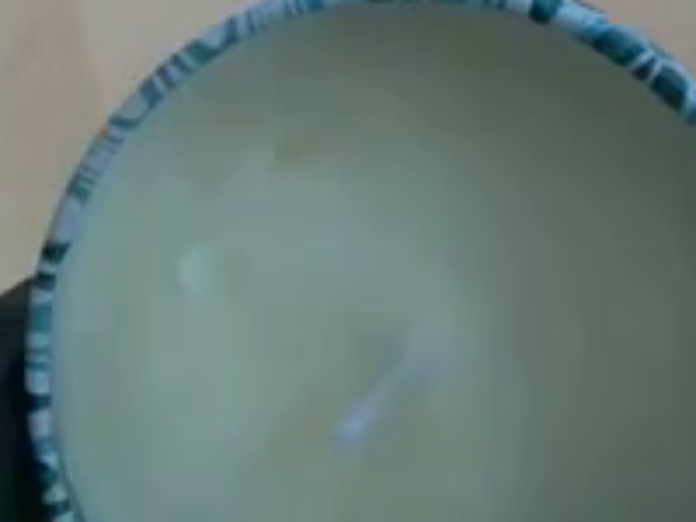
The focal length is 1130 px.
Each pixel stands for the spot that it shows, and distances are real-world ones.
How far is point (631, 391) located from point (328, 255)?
25mm

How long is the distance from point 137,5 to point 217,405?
0.10 metres

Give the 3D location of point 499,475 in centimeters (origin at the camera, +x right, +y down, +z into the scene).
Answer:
(1.2, 1.6, 9.1)

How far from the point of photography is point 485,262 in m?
0.09

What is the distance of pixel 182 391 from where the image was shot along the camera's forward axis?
0.292 ft

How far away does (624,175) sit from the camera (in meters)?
0.09

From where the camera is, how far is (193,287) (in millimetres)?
88

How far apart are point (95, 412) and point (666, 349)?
4.4 centimetres

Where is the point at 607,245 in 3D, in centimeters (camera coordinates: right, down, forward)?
(2.0, -0.1, 8.7)

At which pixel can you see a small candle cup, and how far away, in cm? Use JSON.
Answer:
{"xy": [422, 353], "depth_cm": 9.0}

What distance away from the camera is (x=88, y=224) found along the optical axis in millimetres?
85

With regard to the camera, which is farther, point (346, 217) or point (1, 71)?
point (1, 71)

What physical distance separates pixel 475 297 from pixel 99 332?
2.9cm

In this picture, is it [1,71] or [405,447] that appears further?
[1,71]

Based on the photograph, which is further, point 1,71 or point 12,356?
point 1,71

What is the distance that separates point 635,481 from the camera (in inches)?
3.49

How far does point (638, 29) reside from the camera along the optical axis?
0.17m

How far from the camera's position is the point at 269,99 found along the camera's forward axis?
3.37 inches
